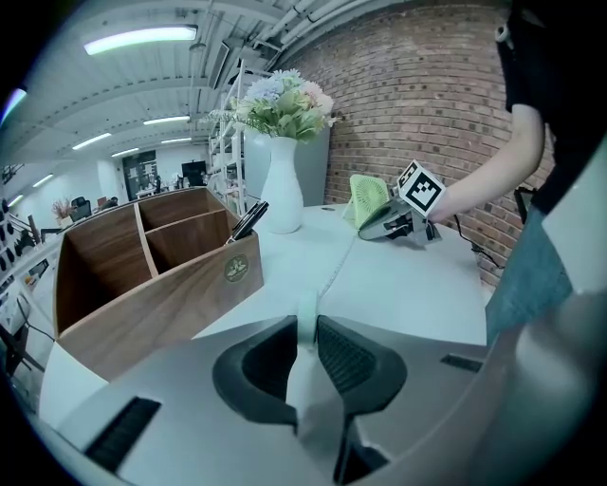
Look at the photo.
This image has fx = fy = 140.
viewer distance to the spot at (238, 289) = 138 millimetres.
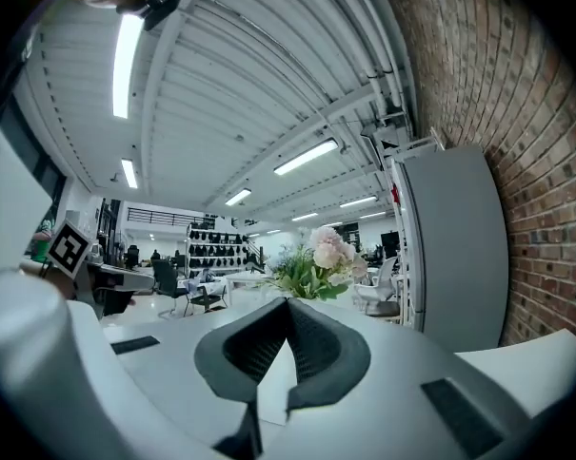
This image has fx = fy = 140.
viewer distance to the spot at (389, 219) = 4220 millimetres.
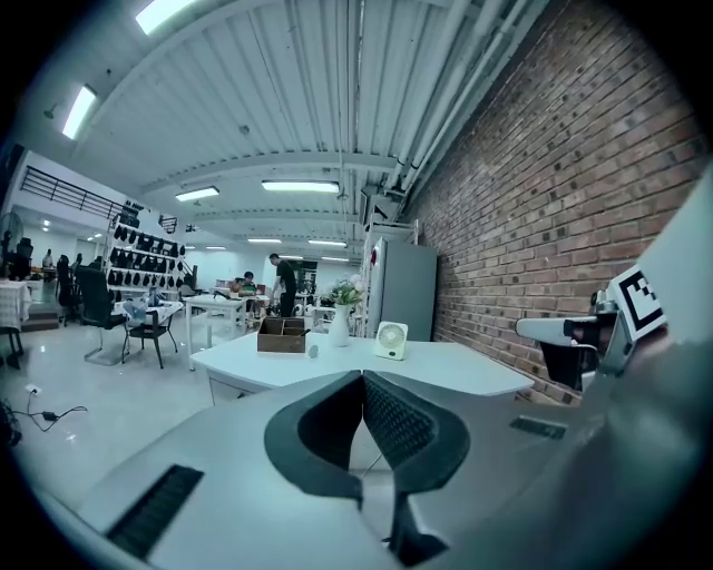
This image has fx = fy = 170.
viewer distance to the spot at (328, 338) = 889 millimetres.
